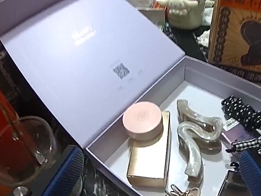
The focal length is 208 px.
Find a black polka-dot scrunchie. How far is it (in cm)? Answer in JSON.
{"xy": [248, 116], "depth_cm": 27.1}
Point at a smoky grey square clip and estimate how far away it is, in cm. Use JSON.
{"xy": [233, 191], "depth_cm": 20.5}
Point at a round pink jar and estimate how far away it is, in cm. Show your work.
Position in the image: (142, 122)
Opposite edges: (142, 101), (142, 141)
Size in the image = 141 - 101 = 40 px
Actual size: about 5.2 cm
Distance = focal length * actual size / size in the image = 208 * 5.2 / 40 = 27.0 cm
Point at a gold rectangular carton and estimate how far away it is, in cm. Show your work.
Position in the image: (148, 161)
Opposite edges: (131, 146), (169, 150)
Size in the image = sqrt((169 - 131)^2 + (150 - 146)^2) = 38 px
Actual size: about 4.7 cm
Distance = focal length * actual size / size in the image = 208 * 4.7 / 38 = 25.7 cm
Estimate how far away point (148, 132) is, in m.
0.242
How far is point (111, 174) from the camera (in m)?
0.218
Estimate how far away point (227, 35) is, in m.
0.300
